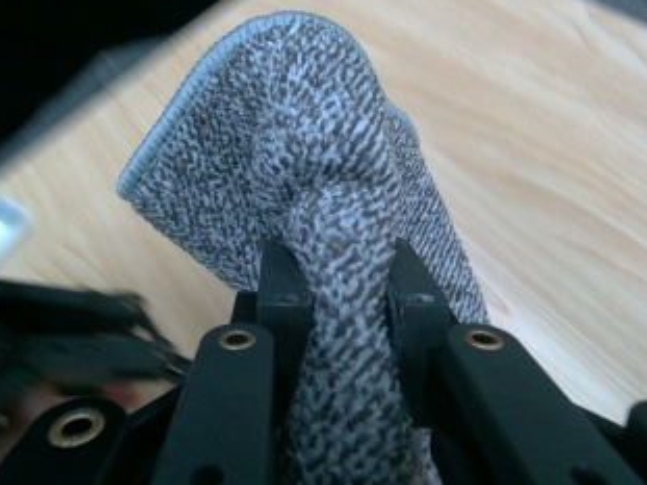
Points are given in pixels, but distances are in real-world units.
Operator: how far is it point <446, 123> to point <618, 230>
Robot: Roughly 106 mm in a straight line.
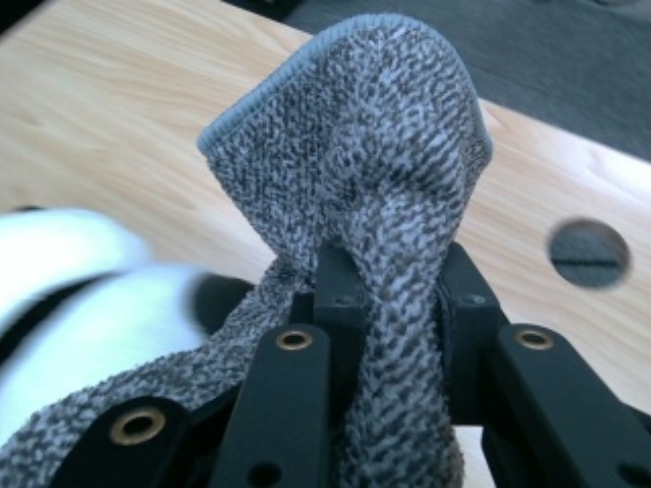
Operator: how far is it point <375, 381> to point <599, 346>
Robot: Roughly 224 mm in a straight line.
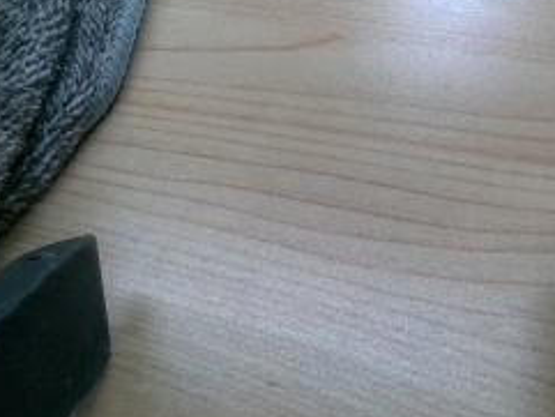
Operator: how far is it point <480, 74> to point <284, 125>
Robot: Roughly 53 mm in a straight line.
